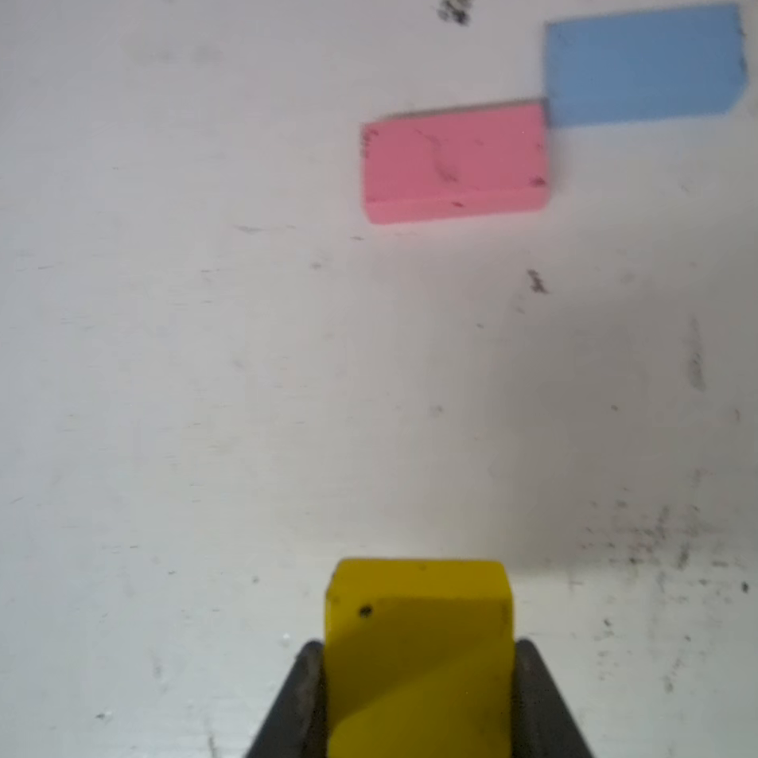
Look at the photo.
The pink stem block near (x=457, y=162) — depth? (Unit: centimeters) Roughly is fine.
Approximately 17 cm
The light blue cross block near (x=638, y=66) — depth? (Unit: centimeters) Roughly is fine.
Approximately 17 cm
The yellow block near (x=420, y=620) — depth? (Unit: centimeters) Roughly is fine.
Approximately 8 cm
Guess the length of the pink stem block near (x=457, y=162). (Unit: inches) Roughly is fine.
Approximately 2 in
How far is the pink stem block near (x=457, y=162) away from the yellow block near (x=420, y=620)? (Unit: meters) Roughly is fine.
Approximately 0.13 m
